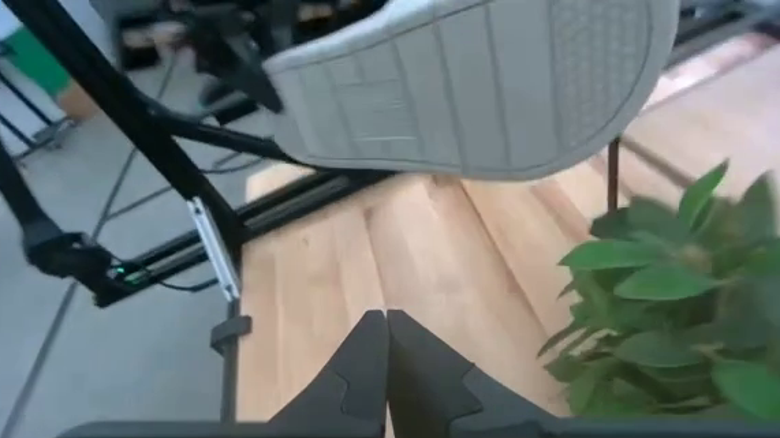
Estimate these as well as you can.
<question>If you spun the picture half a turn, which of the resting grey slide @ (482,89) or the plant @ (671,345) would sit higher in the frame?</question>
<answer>The plant.</answer>
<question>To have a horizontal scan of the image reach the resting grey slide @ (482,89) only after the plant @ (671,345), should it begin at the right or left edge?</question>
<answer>Right.</answer>
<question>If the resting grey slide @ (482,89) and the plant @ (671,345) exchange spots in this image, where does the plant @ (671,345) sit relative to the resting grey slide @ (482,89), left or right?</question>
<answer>Left.</answer>
